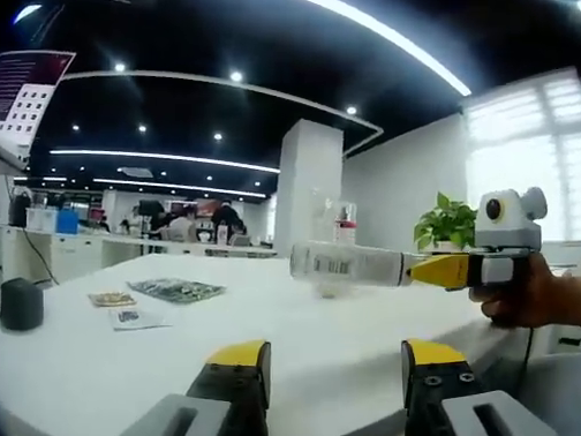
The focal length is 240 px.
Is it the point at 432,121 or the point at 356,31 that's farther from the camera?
the point at 432,121
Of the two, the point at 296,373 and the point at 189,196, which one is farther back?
the point at 189,196
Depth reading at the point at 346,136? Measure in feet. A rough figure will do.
12 feet
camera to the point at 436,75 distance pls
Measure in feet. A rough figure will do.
6 feet
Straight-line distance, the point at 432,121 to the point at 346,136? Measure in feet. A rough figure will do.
5 feet
